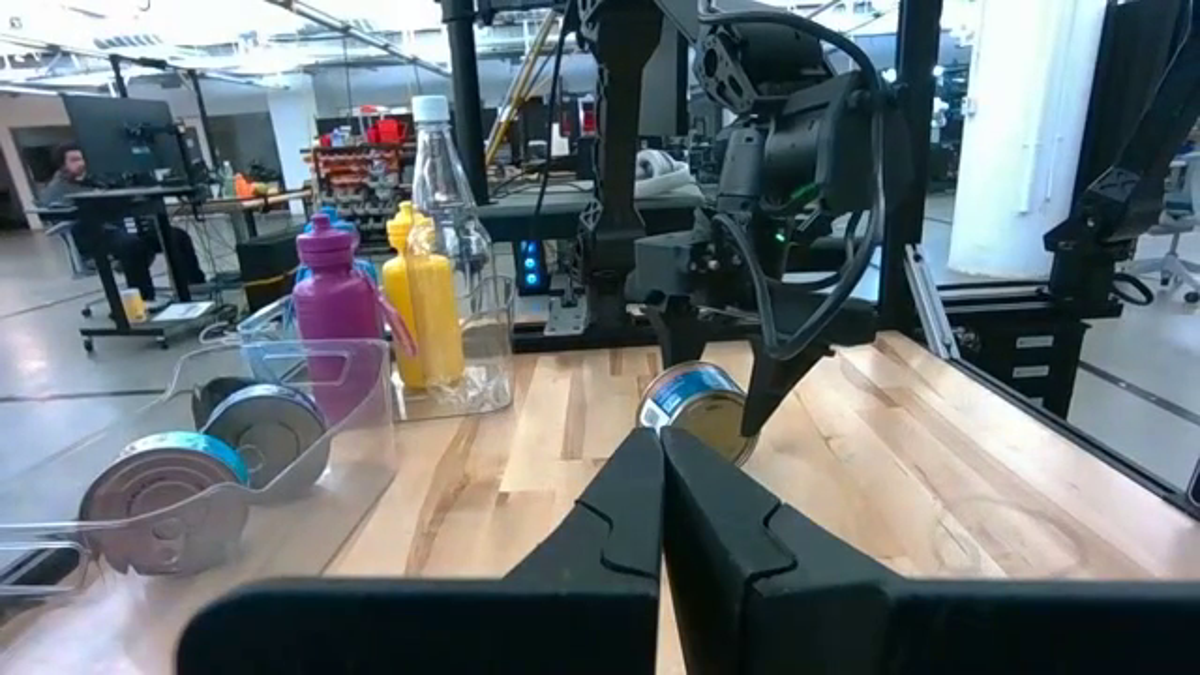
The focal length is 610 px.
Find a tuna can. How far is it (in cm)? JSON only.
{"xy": [177, 462], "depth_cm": 36.9}
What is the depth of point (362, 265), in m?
0.626
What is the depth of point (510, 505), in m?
0.441
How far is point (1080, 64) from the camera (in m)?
3.563
